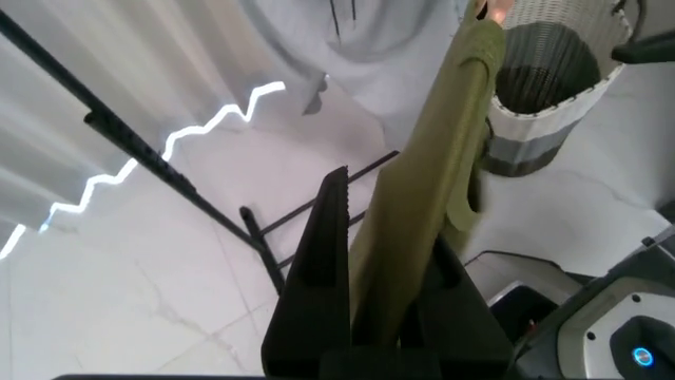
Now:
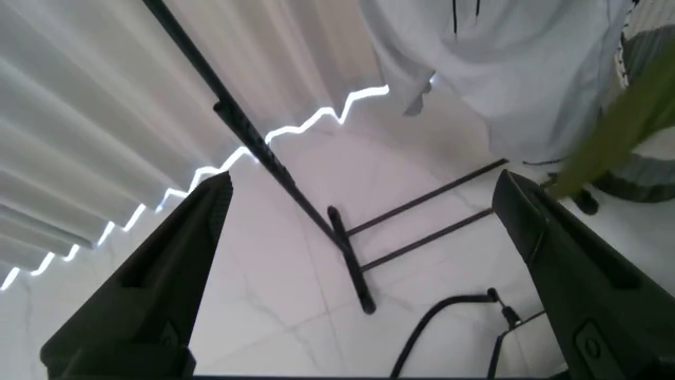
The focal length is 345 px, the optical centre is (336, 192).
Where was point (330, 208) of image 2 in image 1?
[242, 208]
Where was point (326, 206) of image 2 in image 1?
[237, 207]
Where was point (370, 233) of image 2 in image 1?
[286, 229]
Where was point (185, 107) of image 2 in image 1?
[63, 112]
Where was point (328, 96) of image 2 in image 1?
[231, 93]
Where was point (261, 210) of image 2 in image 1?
[168, 218]
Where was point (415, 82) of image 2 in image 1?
[308, 82]
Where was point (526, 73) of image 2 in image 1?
[404, 72]
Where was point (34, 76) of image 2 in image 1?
out of view
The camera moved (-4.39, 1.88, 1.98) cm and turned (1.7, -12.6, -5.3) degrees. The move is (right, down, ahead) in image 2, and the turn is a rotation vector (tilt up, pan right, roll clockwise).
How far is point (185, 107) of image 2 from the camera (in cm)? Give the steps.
In image 1: (63, 112)
Lens distortion: small
Corrected for the turn = (63, 112) rotated by (-1.7, 12.6, 5.3) degrees = (177, 114)
Parallax in x = 177 - 185 = -8 px, too small to triangulate
Depth ~ 132.5 cm
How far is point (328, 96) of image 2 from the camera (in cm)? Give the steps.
In image 1: (231, 93)
Lens distortion: small
Corrected for the turn = (231, 93) rotated by (-1.7, 12.6, 5.3) degrees = (319, 102)
Parallax in x = 319 - 328 = -9 px, too small to triangulate
Depth ~ 148.2 cm
